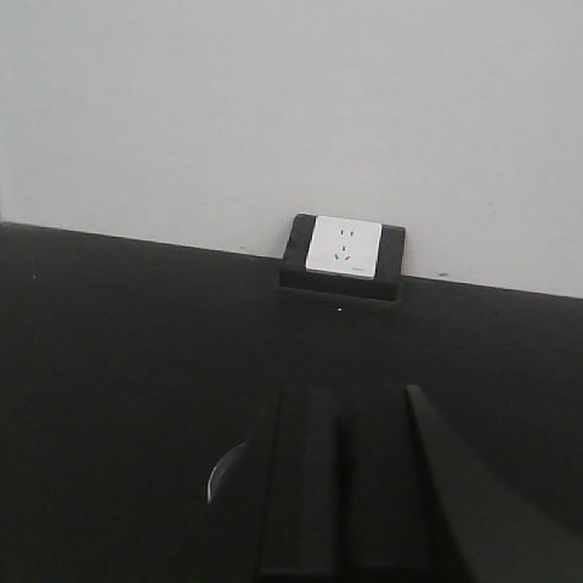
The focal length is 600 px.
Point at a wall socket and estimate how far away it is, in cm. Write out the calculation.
Location: (344, 243)
Opposite edges: (309, 242), (378, 252)
Size in the image = sqrt((378 - 309)^2 + (252 - 242)^2) = 70 px
Actual size ≈ 8.7 cm
Distance from the camera = focal length * actual size / size in the image = 600 * 8.7 / 70 = 74.6 cm
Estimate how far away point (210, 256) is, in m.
0.804
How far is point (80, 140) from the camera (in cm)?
79.3
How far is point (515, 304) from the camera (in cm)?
75.2
